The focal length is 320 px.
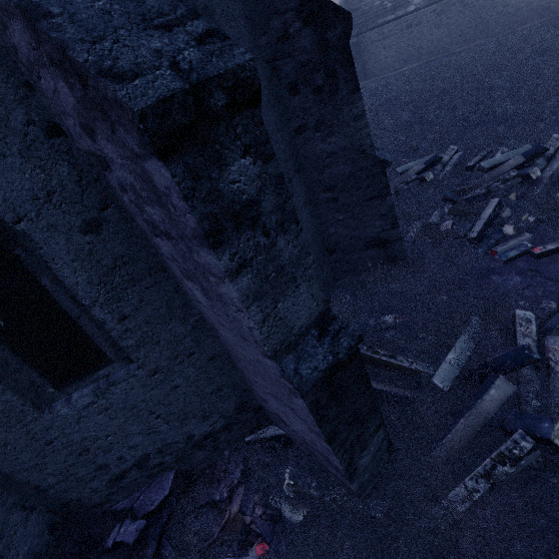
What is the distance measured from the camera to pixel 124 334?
113 inches

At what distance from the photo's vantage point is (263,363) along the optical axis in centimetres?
246

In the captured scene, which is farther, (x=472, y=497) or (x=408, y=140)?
(x=408, y=140)

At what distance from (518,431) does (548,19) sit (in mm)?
24608

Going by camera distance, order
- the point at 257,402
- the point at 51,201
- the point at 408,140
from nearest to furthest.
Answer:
the point at 51,201, the point at 257,402, the point at 408,140

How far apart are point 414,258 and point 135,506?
5.45 meters

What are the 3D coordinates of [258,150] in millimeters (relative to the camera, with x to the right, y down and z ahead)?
(-120, -731, 1782)

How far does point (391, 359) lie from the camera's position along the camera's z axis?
4.16 m

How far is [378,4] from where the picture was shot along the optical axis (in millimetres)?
20222

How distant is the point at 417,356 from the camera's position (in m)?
4.21

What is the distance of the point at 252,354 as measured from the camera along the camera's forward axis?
8.31 ft

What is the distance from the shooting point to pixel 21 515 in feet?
10.6

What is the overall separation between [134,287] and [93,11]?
1.86 metres

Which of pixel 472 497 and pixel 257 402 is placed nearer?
pixel 472 497

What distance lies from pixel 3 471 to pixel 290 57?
5.49 metres

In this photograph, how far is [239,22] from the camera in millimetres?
3379

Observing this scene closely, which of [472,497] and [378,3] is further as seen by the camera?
[378,3]

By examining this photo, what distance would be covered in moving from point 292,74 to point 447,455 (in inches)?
180

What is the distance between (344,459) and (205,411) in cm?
160

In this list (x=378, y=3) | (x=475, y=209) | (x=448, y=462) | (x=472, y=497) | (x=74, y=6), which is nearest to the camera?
(x=74, y=6)

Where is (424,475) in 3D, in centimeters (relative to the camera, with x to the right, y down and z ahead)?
(141, 191, 328)

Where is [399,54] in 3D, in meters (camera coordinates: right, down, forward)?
(7.89, -14.93, 20.95)

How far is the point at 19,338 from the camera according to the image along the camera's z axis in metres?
2.65
